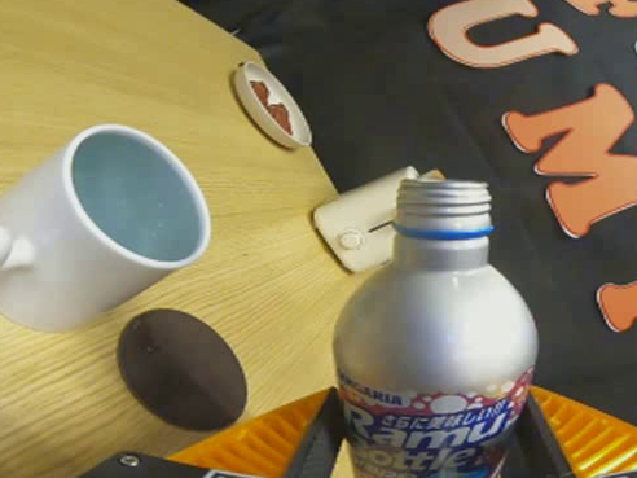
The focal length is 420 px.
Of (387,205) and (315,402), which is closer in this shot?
(315,402)

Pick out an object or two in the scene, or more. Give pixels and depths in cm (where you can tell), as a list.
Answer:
- cream-coloured flat box [359,219]: 65.4 cm
- small round dish [272,104]
- silver bottle [433,346]: 10.2 cm
- white mug [96,229]
- dark brown round coaster [180,368]

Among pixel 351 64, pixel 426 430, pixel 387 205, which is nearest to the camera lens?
pixel 426 430

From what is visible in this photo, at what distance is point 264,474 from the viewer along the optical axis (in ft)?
0.301

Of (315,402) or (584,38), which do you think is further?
(584,38)

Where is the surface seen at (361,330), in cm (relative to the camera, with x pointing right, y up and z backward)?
(1.2, -3.0, -11.5)

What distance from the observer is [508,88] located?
779 millimetres

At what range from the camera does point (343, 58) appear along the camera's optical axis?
93.7cm

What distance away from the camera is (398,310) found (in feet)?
0.361

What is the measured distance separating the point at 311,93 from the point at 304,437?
3.190 ft

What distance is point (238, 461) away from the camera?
9.8cm

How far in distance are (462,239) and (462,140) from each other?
0.794m

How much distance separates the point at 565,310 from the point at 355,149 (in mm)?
603

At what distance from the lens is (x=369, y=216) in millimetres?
651

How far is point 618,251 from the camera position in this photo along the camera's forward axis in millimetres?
683

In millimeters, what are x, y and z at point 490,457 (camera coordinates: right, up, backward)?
(53, -86, -113)

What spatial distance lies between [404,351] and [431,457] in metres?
0.045

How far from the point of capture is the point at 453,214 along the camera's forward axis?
10.6cm
